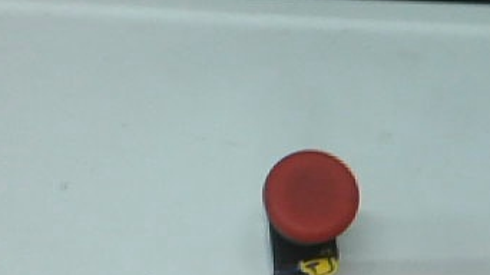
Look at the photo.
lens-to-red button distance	28.1 cm
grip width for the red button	3.8 cm
